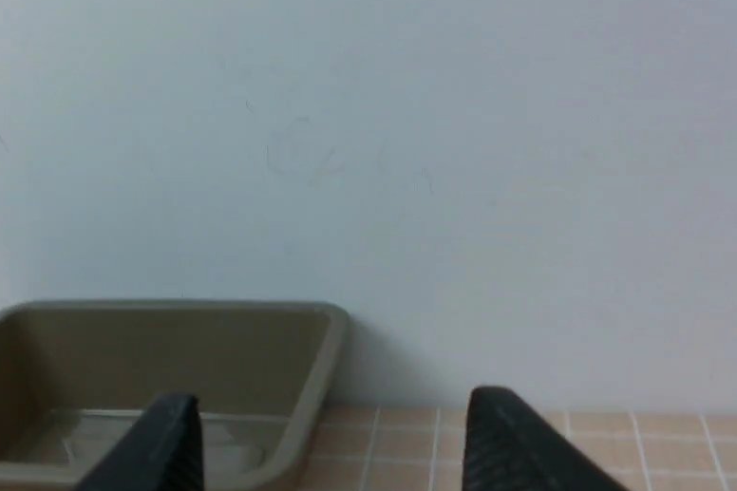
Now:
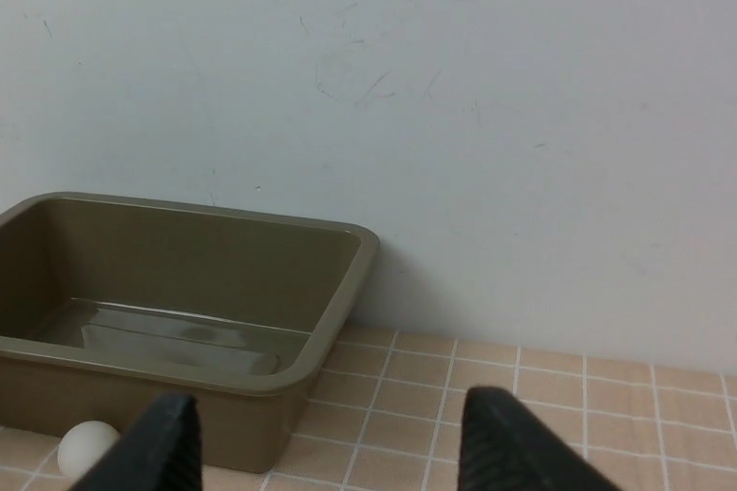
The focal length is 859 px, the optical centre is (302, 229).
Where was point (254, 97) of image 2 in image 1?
[213, 192]
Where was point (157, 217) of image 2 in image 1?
[128, 319]
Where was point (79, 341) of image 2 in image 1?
[63, 456]
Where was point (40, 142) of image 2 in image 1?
[6, 257]
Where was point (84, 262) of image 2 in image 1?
[59, 372]
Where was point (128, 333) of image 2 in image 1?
[110, 440]
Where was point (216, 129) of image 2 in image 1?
[179, 226]
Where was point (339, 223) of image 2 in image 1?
[310, 306]
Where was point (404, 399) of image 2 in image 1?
[393, 477]
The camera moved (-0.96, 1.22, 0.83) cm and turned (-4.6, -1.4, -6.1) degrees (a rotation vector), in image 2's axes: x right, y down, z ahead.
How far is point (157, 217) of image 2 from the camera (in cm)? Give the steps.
In image 1: (128, 319)
Lens distortion: small
Without the rotation = (128, 319) rotated by (4.6, 1.4, 6.1) degrees = (146, 232)
Disparity in y = 232 - 217 = 15 px
Pixels from centre = 232 - 229 = 3 px
Depth = (focal length * move down - pixels from centre * move ahead) / disparity = (859 * 1.22 - 3 * 0.83) / 15 = (1047.98 - 2.49) / 15 = 1045.49 / 15 = 69.7 cm
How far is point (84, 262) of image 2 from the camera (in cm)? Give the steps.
In image 1: (59, 372)
Lens distortion: small
Without the rotation = (59, 372) rotated by (4.6, 1.4, 6.1) degrees = (74, 276)
Disparity in y = 276 - 262 = 14 px
Pixels from centre = 276 - 229 = 47 px
Depth = (focal length * move down - pixels from centre * move ahead) / disparity = (859 * 1.22 - 47 * 0.83) / 14 = (1047.98 - 39.01) / 14 = 1008.97 / 14 = 72.1 cm
